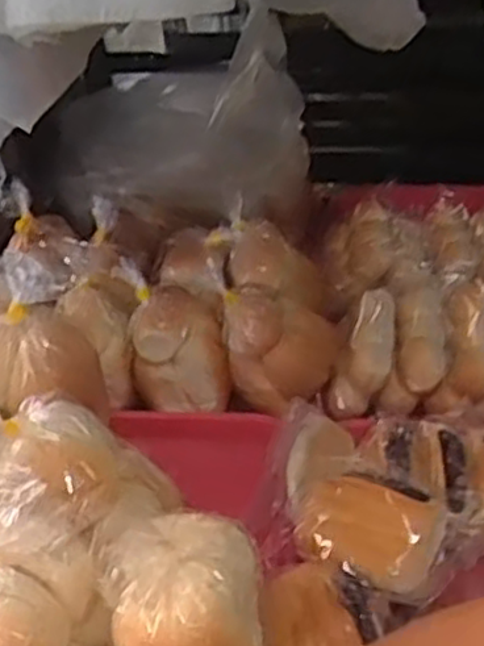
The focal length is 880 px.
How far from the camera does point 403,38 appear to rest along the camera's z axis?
66.7 cm

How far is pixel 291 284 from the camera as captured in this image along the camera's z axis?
31.59 inches

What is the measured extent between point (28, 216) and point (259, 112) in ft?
0.88

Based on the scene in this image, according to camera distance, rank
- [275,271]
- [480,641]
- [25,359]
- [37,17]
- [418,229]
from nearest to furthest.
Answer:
[480,641] → [37,17] → [25,359] → [275,271] → [418,229]

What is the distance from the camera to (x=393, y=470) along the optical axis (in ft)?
2.08

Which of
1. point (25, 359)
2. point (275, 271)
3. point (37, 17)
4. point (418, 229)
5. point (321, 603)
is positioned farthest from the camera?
point (418, 229)

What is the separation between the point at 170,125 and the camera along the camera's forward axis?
0.91m

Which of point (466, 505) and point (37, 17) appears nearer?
point (37, 17)

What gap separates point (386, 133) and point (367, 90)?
0.09 metres

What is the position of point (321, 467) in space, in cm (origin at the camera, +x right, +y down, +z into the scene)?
(6.1, 11.1, 66.0)

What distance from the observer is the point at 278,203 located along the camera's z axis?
930 mm

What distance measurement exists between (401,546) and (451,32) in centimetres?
79.1

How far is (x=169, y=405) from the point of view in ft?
2.54

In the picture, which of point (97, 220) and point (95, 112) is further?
point (95, 112)

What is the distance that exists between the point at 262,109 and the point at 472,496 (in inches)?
19.81

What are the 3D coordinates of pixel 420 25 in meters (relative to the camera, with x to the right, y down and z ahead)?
(0.131, -0.216, 0.670)

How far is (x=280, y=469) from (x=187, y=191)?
1.199 ft

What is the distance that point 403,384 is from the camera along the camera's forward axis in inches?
29.43

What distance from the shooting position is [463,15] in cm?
115.9

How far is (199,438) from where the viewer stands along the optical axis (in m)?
0.76

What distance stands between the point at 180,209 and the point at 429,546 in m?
0.48

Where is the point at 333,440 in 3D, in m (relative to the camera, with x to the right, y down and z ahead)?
(0.073, 0.094, 0.692)
